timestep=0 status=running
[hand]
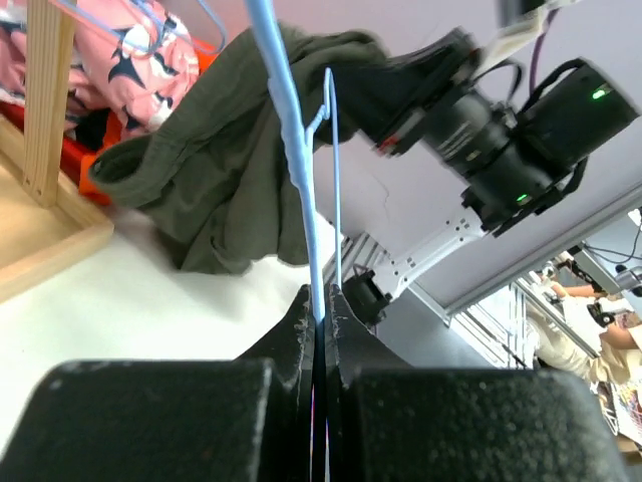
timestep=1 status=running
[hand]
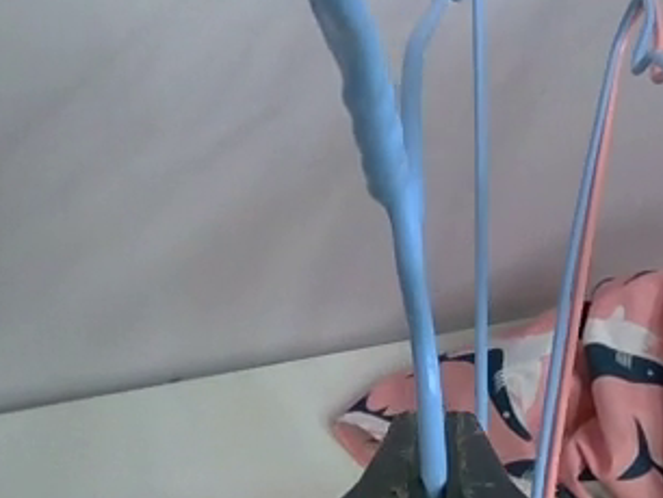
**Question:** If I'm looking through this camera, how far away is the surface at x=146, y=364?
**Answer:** 62.6 cm

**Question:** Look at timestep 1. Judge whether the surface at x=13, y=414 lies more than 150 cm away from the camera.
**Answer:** No

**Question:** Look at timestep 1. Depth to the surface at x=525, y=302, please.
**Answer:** 71.8 cm

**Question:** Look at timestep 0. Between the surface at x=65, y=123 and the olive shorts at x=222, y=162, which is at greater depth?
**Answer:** The surface at x=65, y=123

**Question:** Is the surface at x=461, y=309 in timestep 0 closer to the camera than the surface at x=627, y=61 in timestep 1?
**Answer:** No

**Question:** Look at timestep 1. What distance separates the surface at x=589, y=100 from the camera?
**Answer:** 52.2 cm

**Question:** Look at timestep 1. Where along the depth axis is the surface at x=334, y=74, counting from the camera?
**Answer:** 44.7 cm

